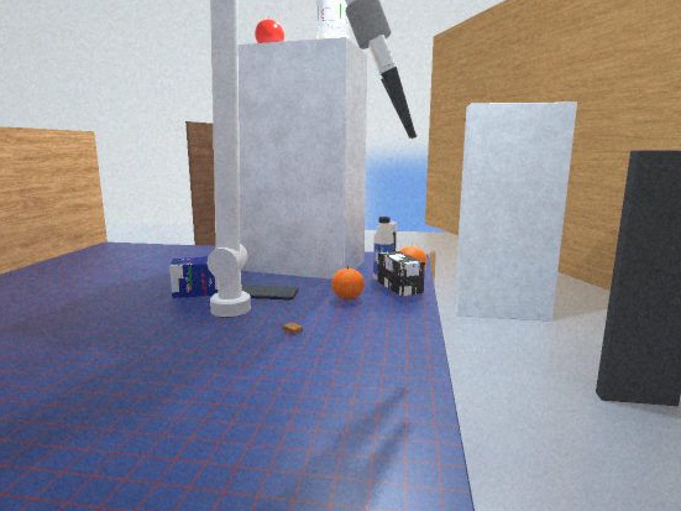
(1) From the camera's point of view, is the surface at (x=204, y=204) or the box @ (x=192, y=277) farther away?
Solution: It would be the surface at (x=204, y=204).
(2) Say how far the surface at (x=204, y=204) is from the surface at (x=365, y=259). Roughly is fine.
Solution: Roughly 1055 mm in a straight line.
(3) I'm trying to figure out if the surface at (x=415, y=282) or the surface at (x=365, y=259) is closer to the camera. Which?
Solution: It looks like the surface at (x=415, y=282) is nearer.
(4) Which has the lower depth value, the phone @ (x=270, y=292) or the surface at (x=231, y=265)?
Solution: The surface at (x=231, y=265) is closer to the camera.
